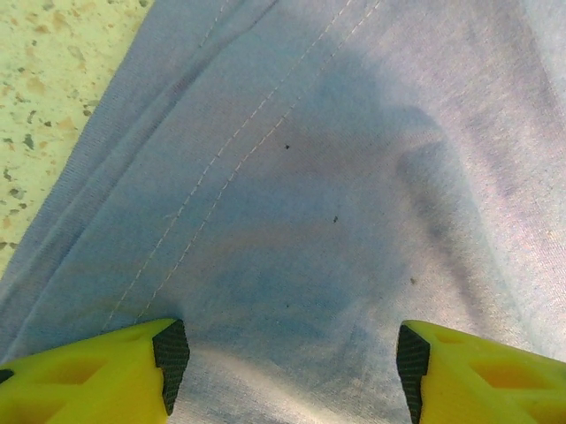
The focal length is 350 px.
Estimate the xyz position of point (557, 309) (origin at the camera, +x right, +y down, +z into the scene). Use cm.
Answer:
(10.5, 3.8, 13.1)

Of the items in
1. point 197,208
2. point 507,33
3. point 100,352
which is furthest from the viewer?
point 507,33

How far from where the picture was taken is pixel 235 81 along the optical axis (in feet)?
0.31

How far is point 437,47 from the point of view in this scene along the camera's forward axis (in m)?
0.11

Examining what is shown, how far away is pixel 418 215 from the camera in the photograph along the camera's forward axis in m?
0.11

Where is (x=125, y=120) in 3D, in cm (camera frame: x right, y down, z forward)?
(-4.1, -2.4, 8.9)

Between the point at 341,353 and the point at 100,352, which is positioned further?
the point at 341,353

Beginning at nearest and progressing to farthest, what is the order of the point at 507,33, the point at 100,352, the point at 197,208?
the point at 100,352, the point at 197,208, the point at 507,33

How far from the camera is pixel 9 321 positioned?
84 mm

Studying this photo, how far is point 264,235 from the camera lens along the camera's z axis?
10.0 cm

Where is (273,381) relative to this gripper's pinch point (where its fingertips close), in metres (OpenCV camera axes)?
(-0.004, 0.017, 0.009)

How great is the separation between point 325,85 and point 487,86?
59 mm

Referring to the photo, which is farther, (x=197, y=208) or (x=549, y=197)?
(x=549, y=197)

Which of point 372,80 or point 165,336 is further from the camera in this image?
point 372,80

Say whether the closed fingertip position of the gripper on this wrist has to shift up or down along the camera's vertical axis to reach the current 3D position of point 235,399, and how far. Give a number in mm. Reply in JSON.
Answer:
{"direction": "down", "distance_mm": 21}

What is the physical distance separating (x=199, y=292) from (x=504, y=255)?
4.20 inches

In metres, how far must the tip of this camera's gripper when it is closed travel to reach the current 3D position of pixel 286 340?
0.01

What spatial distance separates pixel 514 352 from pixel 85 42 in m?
0.12

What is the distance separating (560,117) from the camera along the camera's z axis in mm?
126

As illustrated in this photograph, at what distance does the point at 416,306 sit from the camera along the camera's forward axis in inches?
4.51

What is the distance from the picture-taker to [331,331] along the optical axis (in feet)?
0.35

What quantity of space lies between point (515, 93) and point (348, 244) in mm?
81

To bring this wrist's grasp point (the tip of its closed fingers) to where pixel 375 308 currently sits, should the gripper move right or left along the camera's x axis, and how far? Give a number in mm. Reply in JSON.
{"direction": "right", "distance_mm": 28}

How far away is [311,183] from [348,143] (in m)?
0.02

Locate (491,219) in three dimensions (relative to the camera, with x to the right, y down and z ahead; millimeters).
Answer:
(73, 3, 120)

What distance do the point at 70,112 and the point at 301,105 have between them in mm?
61

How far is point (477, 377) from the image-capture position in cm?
6.2
